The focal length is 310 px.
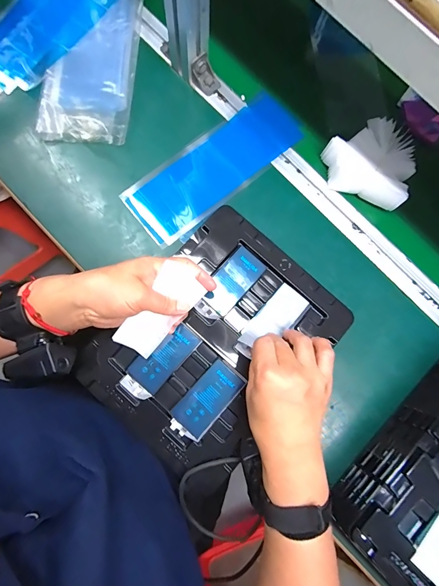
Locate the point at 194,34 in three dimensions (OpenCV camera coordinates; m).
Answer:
(-0.031, -0.332, 0.395)

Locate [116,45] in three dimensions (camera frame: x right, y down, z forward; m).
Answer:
(-0.147, -0.354, 0.442)

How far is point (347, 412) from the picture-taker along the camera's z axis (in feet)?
1.305

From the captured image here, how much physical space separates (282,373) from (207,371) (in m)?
0.114

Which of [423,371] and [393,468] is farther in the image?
[423,371]

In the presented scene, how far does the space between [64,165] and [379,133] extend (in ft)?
1.407

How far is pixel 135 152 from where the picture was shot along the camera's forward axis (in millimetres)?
433

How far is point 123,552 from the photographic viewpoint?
8.33 inches

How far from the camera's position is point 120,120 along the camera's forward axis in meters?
0.436

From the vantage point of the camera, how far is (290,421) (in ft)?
0.904

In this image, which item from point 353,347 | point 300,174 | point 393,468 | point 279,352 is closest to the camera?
point 279,352

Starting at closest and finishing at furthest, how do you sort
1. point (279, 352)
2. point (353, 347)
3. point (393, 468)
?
point (279, 352)
point (393, 468)
point (353, 347)

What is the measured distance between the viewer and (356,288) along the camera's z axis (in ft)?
1.368

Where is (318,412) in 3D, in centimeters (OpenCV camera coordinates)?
(9.2, 11.1, 28.7)

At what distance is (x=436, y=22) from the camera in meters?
0.232

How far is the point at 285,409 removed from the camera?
275 mm

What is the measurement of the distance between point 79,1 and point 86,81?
0.131m

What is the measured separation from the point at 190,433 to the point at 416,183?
59.9 centimetres

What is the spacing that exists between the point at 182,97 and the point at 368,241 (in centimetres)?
34.8

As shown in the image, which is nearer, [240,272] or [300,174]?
[240,272]

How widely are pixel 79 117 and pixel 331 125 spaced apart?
358 millimetres

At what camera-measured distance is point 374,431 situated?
0.401m

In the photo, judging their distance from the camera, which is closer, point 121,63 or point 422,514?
point 422,514
